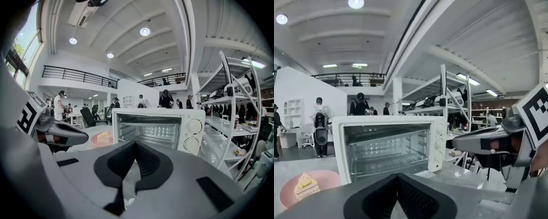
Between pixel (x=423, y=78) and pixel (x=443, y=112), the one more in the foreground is pixel (x=443, y=112).
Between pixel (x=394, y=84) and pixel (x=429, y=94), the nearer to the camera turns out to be pixel (x=429, y=94).
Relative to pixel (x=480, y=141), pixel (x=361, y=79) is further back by 15.9 ft.
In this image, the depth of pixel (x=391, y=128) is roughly 1.0 ft.
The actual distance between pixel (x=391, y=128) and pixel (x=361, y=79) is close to 18.8 ft.
